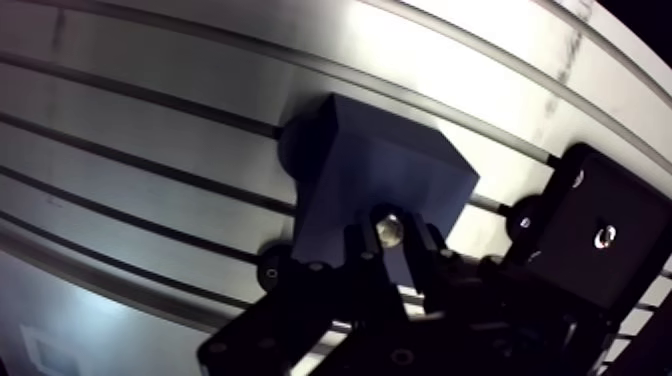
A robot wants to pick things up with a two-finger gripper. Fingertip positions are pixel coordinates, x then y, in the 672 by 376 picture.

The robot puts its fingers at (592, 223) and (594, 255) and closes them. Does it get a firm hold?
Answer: No

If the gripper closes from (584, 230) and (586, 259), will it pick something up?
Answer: No

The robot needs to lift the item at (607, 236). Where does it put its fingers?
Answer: [[600, 219], [602, 250]]

